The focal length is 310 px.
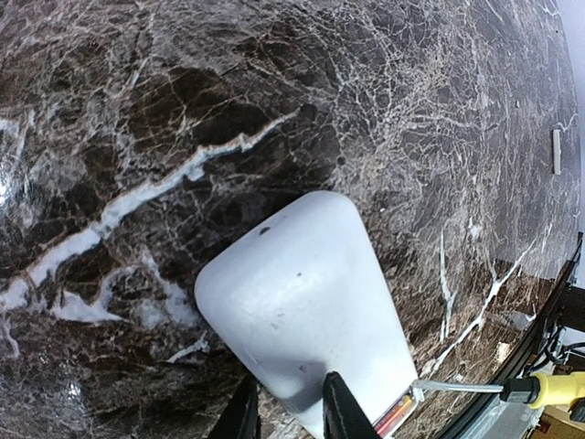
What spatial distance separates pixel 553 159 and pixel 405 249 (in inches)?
10.82

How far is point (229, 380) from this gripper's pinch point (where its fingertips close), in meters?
0.022

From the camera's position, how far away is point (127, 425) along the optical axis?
81 millimetres

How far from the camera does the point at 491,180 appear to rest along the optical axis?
0.166 m

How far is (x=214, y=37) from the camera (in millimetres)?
80

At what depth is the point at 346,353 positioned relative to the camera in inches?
3.79

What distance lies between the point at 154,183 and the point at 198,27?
0.155 ft

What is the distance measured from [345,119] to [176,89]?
2.30 inches

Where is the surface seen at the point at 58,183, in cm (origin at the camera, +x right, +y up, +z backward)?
(-5.8, 1.0, -6.6)

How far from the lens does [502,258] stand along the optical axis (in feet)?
0.624

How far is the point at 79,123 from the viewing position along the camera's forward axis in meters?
0.067

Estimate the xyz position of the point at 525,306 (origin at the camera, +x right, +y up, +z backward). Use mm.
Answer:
(244, -87, -245)

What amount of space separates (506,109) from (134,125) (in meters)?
0.225

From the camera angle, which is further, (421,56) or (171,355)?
(421,56)

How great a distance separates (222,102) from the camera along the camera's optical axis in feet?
0.277

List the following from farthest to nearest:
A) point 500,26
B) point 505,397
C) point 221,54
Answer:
point 500,26
point 505,397
point 221,54

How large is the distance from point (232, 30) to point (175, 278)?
0.075 m

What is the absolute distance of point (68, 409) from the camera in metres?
0.071

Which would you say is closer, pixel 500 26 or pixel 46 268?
pixel 46 268

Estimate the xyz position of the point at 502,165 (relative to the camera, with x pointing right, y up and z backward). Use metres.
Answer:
(0.146, 0.036, -0.173)

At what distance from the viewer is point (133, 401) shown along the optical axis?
8.2 centimetres

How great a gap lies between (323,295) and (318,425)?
54 mm

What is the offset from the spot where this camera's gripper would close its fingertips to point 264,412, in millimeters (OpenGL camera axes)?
(-10, -20, -14)

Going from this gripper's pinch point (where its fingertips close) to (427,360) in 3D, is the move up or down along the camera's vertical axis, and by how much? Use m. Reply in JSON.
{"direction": "down", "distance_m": 0.027}

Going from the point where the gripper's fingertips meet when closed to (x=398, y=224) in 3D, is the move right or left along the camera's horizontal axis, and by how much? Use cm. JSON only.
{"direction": "right", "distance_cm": 4.5}

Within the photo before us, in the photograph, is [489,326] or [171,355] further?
[489,326]

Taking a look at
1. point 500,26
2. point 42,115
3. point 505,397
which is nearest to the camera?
point 42,115
